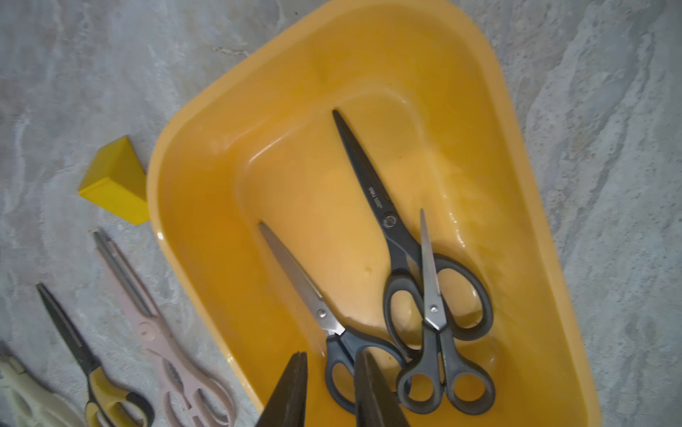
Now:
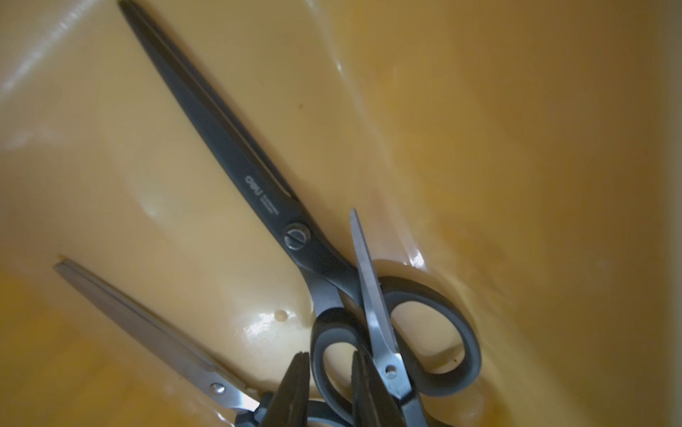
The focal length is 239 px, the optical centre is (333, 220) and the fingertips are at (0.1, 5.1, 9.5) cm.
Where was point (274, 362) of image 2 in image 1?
[357, 305]
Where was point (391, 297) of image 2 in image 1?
[438, 263]
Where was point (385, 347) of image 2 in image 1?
[432, 291]
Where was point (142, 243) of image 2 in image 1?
[304, 219]
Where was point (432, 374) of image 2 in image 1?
[461, 327]
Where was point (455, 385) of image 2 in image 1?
[476, 333]
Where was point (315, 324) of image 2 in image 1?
[389, 276]
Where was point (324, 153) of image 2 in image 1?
[410, 179]
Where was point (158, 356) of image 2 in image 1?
[293, 285]
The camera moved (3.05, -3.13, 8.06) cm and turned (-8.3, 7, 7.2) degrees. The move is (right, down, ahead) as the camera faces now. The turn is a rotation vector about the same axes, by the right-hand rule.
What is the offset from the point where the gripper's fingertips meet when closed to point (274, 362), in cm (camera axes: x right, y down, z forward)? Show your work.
In image 1: (357, 305)
Lens distortion: small
Without the rotation = (357, 305) rotated by (8.3, -7, -7.2) degrees = (335, 266)
Parallax in y = 266 - 362 = -96 px
Pixels from centre = 266 - 220 = 46 px
Depth = (focal length · move down - pixels from centre · move ahead) / parallax = (239 · (-3.13) - 46 · 8.06) / (-96) = (-748.07 - 370.76) / (-96) = -1118.83 / (-96) = 11.7 cm
Right of the camera ≈ -2.8 cm
Down from the camera ≈ 6.4 cm
Offset = (right, down, depth) - fingertips = (-2.8, 6.4, 11.7) - (0.1, 5.1, 9.5) = (-2.9, 1.3, 2.2) cm
Between the fingers? no
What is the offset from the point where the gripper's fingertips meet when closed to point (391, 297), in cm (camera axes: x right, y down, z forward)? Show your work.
In image 1: (438, 263)
Lens distortion: small
Without the rotation = (438, 263) rotated by (8.3, -7, -7.2) degrees = (406, 216)
Parallax in y = 216 - 297 = -81 px
Pixels from centre = 216 - 220 = -4 px
Depth = (focal length · move down - pixels from centre · move ahead) / parallax = (239 · (-3.13) - (-4) · 8.06) / (-81) = (-748.07 - (-32.24)) / (-81) = -715.83 / (-81) = 8.8 cm
Right of the camera ≈ 2.1 cm
Down from the camera ≈ 2.6 cm
Offset = (right, down, depth) - fingertips = (2.1, 2.6, 8.8) - (0.1, 5.1, 9.5) = (2.0, -2.5, -0.7) cm
Between the fingers? no
